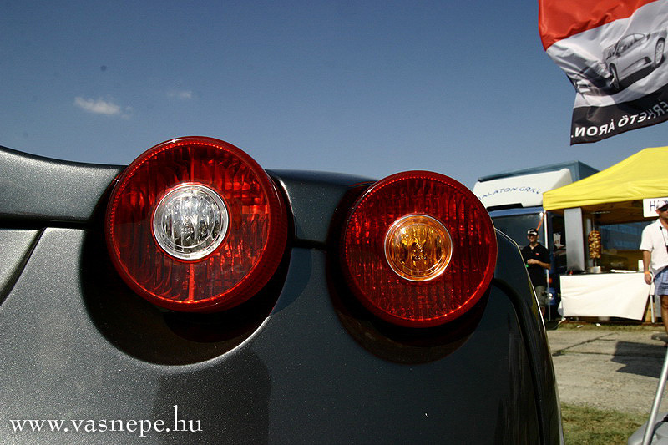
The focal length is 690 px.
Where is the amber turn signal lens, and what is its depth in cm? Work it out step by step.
Location: (418, 247)
Edges: (388, 230), (447, 265)
Apparent size = sqrt((447 - 388)**2 + (265 - 230)**2) = 69 px
Physical size ~ 7.0 cm
Distance = focal length * physical size / apparent size = 690 * 7.0 / 69 = 70.0 cm
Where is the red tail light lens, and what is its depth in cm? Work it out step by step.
Location: (196, 225)
Edges: (109, 204), (283, 247)
Apparent size = sqrt((283 - 109)**2 + (247 - 204)**2) = 179 px
Physical size ~ 17.3 cm
Distance = focal length * physical size / apparent size = 690 * 17.3 / 179 = 66.7 cm
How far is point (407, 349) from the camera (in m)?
0.691
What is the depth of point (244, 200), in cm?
67.6
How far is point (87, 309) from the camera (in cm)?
66.9
